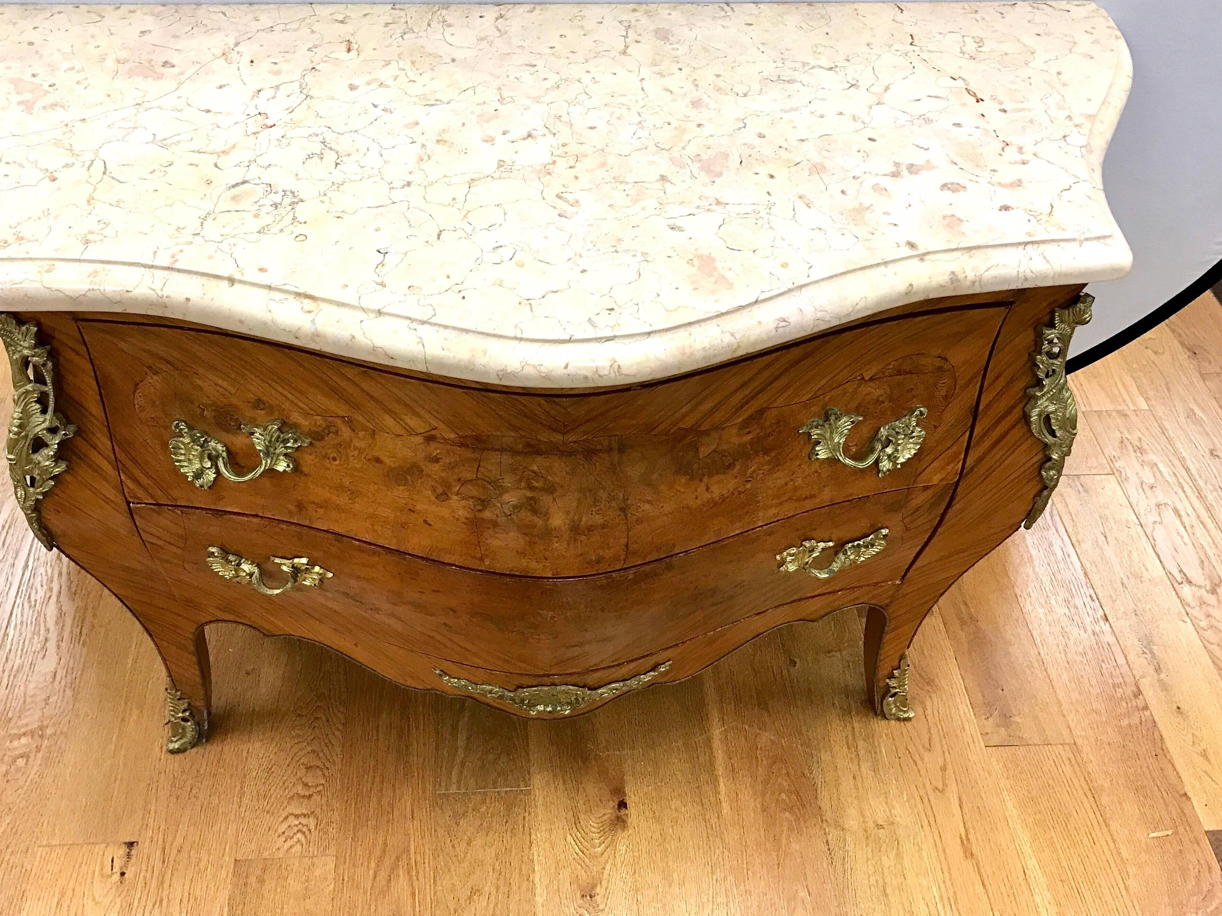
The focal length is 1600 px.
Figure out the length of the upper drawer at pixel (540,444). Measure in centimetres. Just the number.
83.4

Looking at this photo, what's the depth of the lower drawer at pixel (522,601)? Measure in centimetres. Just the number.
166.7

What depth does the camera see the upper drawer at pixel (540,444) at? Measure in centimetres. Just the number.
152.7

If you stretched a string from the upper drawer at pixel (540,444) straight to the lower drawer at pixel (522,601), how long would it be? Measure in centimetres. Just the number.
22.0

